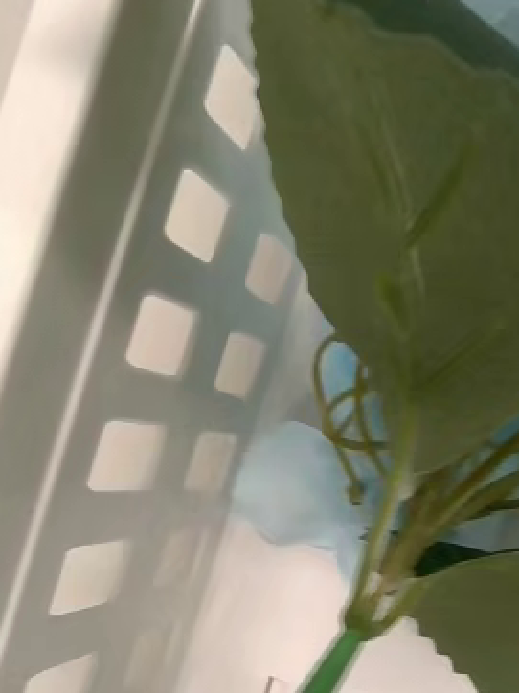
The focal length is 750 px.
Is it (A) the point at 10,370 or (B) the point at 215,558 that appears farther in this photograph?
(B) the point at 215,558

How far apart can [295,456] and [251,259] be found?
54mm

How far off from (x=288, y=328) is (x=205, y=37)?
85 millimetres

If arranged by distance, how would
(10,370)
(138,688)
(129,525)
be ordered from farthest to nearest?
(138,688), (129,525), (10,370)

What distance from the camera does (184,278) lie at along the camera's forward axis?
0.538 feet

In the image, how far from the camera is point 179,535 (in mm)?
192

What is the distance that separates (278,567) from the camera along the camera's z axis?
0.654 feet

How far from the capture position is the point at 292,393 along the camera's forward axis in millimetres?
206

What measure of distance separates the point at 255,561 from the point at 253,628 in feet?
0.059

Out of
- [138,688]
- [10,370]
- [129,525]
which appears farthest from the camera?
[138,688]

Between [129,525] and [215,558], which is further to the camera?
[215,558]

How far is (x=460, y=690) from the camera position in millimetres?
182

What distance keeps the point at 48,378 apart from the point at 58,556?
3.9 centimetres

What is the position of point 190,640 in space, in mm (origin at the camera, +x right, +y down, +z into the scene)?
(-19, 81, 202)

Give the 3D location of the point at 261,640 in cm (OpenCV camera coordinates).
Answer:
(0.1, 7.9, 19.7)

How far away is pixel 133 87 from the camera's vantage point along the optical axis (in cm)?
13.2

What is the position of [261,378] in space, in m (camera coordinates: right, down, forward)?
(0.001, 0.009, 0.208)

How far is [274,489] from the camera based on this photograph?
204mm

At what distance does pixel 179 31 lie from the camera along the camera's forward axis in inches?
5.47

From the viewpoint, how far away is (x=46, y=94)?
12.4 centimetres

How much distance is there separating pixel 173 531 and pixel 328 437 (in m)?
0.047
